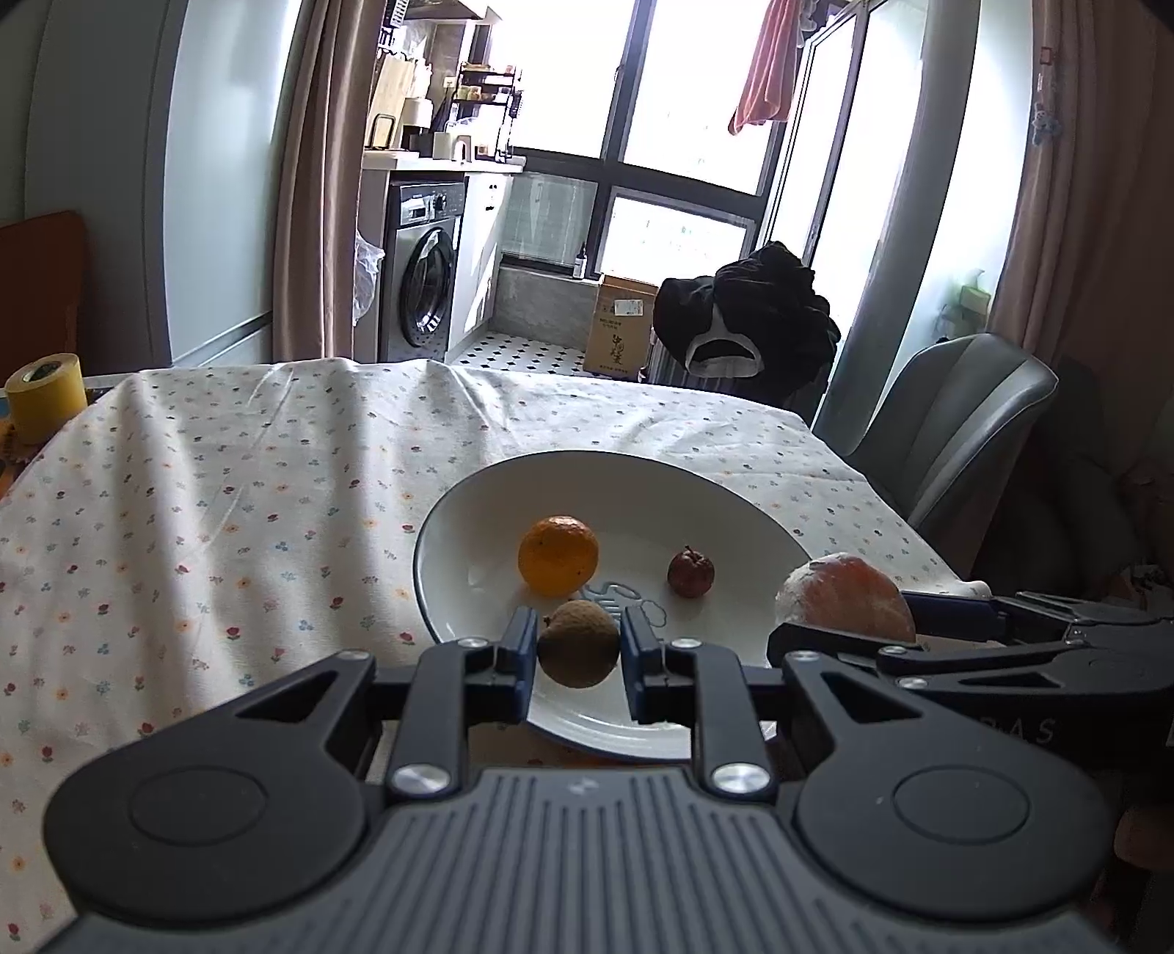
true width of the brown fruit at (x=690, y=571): 26 millimetres
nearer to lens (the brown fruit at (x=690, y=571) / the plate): the brown fruit
